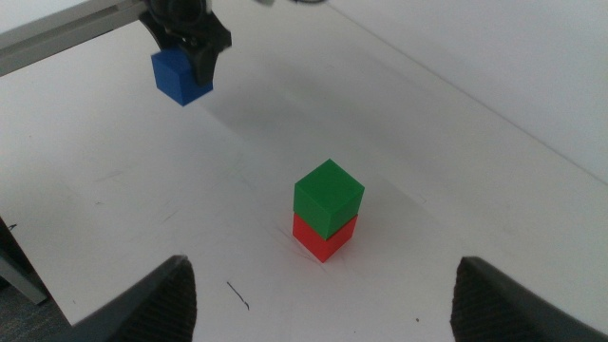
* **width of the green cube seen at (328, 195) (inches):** 2.6
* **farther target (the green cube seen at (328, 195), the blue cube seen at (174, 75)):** blue cube
